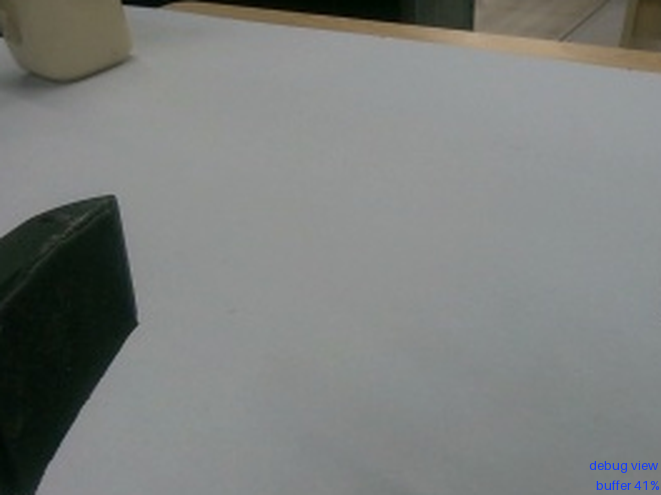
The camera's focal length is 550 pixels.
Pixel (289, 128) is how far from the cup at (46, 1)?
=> approx 22.7cm
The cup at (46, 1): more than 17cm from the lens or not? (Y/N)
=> Y
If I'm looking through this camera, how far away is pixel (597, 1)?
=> I'd estimate 287.3cm.
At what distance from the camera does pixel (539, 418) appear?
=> Roughly 16.2cm.
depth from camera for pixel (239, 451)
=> It's about 16.9cm away.
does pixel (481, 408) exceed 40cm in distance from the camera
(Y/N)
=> N
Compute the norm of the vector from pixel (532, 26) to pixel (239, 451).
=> Roughly 292.0cm.
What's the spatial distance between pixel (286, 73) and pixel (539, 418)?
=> My estimate is 33.3cm.
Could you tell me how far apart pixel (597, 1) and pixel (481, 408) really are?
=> Somewhere around 337.3cm.
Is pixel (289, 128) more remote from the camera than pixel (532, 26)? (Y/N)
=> N
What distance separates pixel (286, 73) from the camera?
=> 42.0cm from the camera.
